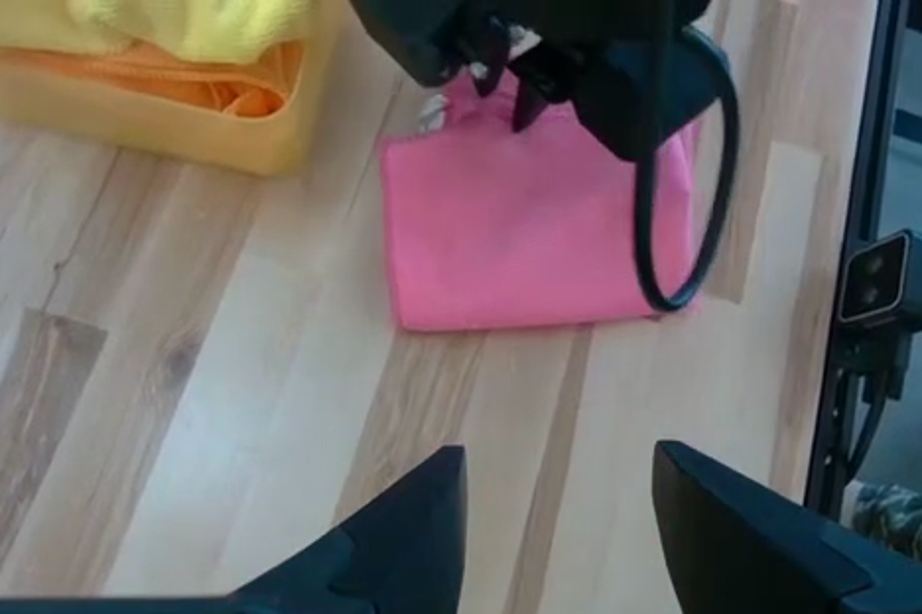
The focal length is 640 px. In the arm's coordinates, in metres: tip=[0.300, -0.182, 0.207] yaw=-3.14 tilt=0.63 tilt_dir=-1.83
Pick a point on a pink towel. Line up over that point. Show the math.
Pink towel: at (523, 227)
Spot straight below the gripper: (441, 507)
Error right in the image ≈ 0.039 m
Error up in the image ≈ 0.146 m
Image right, in the arm's axes = (cos(yaw), sin(yaw)) = (cos(-3.14), sin(-3.14)) = (-1.000, -0.002)
Image up, in the arm's axes = (-sin(yaw), cos(yaw)) = (0.002, -1.000)
Move = error right × image right + error up × image up = 0.039 × (-1.000, -0.002) + 0.146 × (0.002, -1.000) = (-0.039, -0.146) m
Target = tip + move = (0.300, -0.182) + (-0.039, -0.146) = (0.261, -0.328) m
Length of the move = √((-0.039)² + (-0.146)²) = 0.151 m
Lined up to begin with (within 0.02 m)? 0.151 ≥ 0.02, so no
